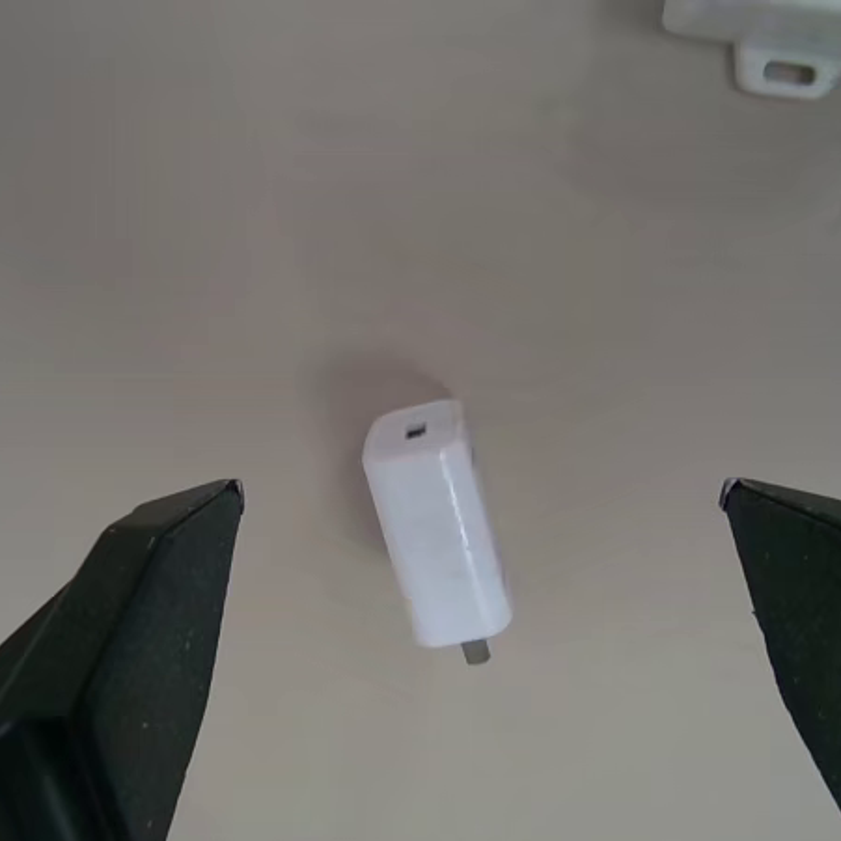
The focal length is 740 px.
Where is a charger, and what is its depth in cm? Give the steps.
Location: (439, 523)
Endpoints: (389, 549), (488, 524)
Apparent size = √((488 − 389)² + (549 − 524)²) = 102 px
True size ≈ 2.2 cm
Distance from the camera = focal length × true size / apparent size = 740 × 2.2 / 102 = 16.0 cm
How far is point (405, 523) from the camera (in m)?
0.155
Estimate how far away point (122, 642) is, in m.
0.064
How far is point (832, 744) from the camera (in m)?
0.078
